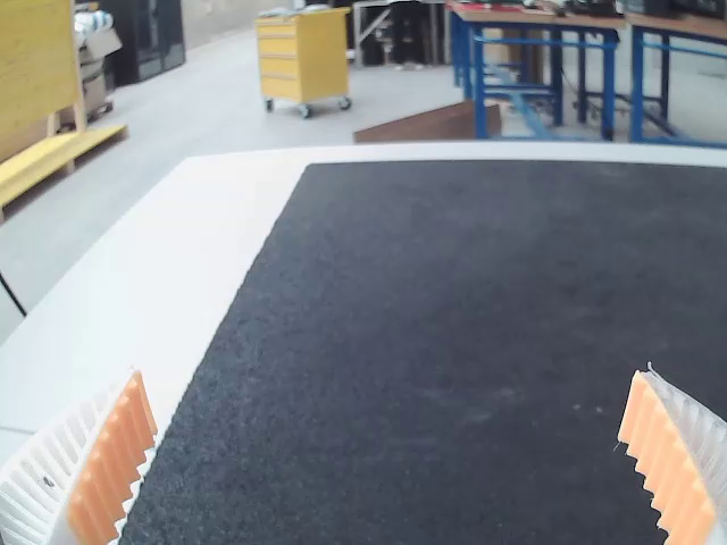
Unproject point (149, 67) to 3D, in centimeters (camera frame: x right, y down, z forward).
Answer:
(-207.3, -185.0, 470.1)

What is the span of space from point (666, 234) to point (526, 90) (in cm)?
241.0

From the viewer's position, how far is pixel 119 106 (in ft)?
12.404

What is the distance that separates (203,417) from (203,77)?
13.349 ft

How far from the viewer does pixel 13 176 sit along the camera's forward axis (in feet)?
9.020

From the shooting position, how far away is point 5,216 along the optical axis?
2473 mm

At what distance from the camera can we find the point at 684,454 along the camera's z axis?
9.8 cm

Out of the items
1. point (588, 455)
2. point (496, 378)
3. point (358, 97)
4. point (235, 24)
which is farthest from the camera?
point (235, 24)

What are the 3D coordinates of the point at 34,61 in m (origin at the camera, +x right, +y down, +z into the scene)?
(-1.865, -1.159, 2.547)

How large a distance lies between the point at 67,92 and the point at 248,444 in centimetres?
330.2

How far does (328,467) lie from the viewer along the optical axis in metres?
0.311

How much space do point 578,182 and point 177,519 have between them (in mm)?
446

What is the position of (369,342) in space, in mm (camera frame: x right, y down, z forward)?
(-14, 37, 393)

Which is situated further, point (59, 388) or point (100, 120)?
point (100, 120)

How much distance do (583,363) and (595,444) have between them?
0.209 feet

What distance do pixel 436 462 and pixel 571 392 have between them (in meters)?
0.090

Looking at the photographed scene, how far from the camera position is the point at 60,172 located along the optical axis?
9.406ft

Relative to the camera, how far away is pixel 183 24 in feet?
16.451

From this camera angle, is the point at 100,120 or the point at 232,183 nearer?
the point at 232,183

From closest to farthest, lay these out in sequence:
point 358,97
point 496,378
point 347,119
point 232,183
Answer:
1. point 496,378
2. point 232,183
3. point 347,119
4. point 358,97

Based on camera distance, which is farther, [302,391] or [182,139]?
[182,139]

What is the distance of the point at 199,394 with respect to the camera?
0.364 m

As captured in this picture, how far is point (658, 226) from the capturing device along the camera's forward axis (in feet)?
1.551
